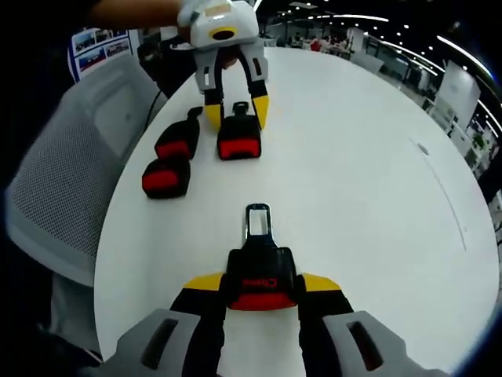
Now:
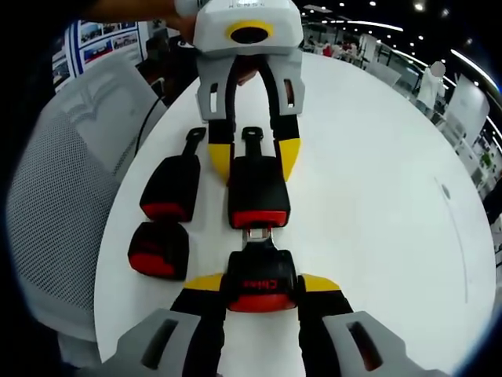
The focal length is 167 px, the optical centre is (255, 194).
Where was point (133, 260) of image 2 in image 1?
[146, 180]
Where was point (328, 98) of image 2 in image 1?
[305, 81]
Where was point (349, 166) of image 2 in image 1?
[318, 123]
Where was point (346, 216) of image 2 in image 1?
[314, 152]
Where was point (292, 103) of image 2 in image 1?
[260, 73]
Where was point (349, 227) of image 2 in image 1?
[317, 159]
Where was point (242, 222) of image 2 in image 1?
[228, 152]
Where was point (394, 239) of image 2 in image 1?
[363, 171]
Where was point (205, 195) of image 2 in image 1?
[203, 144]
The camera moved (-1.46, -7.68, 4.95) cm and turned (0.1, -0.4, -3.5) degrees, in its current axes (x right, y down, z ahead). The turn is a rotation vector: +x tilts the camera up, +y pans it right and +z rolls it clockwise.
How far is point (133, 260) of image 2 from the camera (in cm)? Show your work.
Same point in image 1: (146, 180)
Lens distortion: too large to triangulate
Estimated depth ≈ 10.3 cm
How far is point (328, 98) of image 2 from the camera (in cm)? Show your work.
Same point in image 1: (305, 81)
Lens distortion: too large to triangulate
Estimated depth ≈ 34.1 cm
